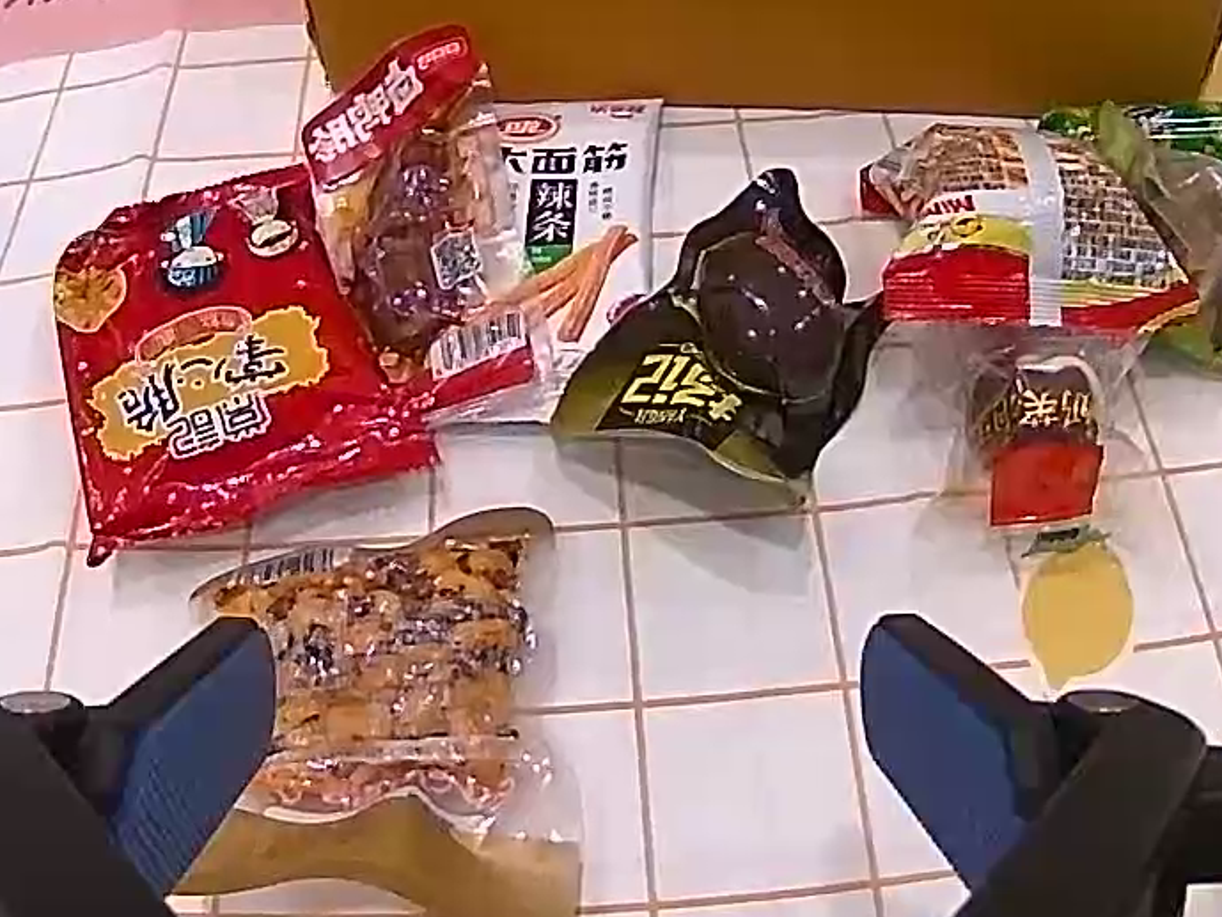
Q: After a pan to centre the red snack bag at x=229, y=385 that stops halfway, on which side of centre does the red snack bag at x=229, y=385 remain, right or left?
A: left
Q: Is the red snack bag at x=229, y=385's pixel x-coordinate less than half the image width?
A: yes
